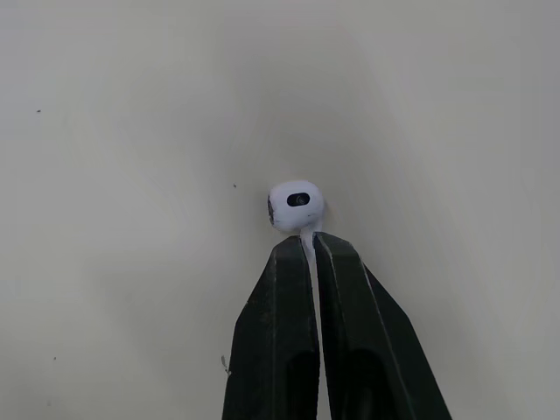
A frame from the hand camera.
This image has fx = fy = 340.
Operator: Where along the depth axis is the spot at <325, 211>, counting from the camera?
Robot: Approximately 4 in
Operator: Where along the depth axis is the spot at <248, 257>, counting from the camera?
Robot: Approximately 4 in
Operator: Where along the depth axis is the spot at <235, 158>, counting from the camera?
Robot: Approximately 4 in
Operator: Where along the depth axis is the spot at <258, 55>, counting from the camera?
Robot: Approximately 4 in
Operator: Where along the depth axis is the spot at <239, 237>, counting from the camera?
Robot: Approximately 4 in
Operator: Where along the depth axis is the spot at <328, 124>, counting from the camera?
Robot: Approximately 4 in
